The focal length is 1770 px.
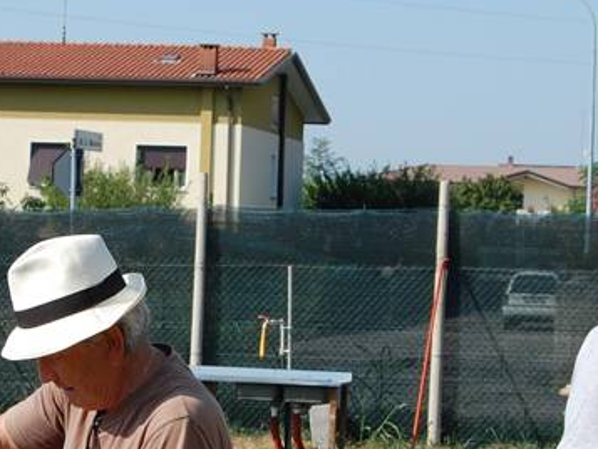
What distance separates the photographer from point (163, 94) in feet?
149

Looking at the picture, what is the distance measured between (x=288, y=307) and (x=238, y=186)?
2924 cm

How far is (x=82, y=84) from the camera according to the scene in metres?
45.2

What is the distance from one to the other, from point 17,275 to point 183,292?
1224cm

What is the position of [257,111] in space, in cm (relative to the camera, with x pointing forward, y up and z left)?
(4734, 301, 113)

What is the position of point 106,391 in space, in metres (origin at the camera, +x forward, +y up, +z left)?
(3.86, -0.37, 0.42)

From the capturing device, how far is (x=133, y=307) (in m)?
3.86

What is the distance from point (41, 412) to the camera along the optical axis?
4.27 metres

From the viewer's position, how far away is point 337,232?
15801 millimetres

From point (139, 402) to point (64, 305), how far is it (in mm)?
271

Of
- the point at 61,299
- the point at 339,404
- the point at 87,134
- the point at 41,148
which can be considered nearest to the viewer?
the point at 61,299

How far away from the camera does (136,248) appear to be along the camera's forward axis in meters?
16.2

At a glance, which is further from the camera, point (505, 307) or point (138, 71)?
point (138, 71)

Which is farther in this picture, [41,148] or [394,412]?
[41,148]

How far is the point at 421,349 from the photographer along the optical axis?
603 inches

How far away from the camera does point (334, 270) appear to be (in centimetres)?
1571

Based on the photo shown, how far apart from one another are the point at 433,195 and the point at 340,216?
27825mm

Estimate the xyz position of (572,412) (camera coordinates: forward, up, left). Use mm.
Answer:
(5696, -604, -872)

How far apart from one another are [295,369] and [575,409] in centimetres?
983

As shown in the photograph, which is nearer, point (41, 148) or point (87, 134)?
point (87, 134)

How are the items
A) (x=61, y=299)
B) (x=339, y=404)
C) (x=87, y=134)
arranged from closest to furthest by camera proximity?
(x=61, y=299) → (x=339, y=404) → (x=87, y=134)

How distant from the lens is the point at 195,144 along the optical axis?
147 ft

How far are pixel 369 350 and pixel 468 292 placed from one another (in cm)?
100
